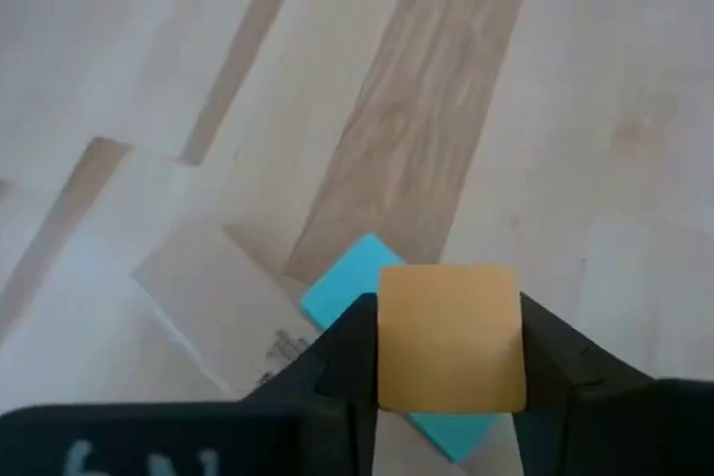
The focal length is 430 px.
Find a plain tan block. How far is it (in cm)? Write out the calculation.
Position in the image: (451, 370)
Edges: (452, 266), (452, 411)
Size in the image = 411 - 266 = 145 px
Actual size ~ 2.8 cm
Distance from the camera = focal length * actual size / size in the image = 430 * 2.8 / 145 = 8.3 cm
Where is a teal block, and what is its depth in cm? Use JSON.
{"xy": [454, 431], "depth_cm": 11.1}
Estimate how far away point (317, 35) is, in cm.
17.1
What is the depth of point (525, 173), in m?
0.149
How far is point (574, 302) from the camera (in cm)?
13.5
